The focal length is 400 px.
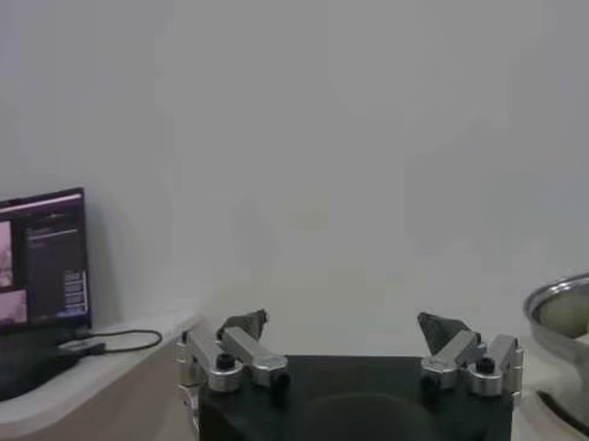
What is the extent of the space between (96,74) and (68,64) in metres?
0.06

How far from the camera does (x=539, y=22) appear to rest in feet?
1.92

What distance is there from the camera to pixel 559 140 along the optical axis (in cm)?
58.6

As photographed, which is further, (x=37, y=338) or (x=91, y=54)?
(x=91, y=54)

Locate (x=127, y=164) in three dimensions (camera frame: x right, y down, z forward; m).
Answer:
(-0.297, -0.100, 0.737)

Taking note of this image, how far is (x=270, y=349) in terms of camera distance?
0.70 meters

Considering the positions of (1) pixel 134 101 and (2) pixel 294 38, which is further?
(1) pixel 134 101

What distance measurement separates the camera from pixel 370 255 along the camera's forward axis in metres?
0.66

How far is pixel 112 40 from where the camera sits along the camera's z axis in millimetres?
737

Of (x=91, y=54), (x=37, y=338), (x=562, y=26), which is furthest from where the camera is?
(x=91, y=54)

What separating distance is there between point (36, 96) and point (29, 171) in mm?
141

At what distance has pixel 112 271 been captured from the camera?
0.75 meters

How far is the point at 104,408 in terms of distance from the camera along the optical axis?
0.76 meters

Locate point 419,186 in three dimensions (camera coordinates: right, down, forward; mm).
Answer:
(207, -56, 635)

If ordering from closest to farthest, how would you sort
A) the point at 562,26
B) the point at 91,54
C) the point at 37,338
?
the point at 562,26 → the point at 37,338 → the point at 91,54

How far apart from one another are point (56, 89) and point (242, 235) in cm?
44.3

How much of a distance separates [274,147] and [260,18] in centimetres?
22.2

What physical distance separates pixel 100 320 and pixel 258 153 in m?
0.42

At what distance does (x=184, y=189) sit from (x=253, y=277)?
198 mm

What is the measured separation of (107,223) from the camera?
2.453 ft

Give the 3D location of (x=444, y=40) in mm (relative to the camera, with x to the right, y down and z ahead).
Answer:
(244, -293, 619)

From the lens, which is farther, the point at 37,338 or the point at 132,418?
the point at 132,418

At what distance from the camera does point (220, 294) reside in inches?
27.94
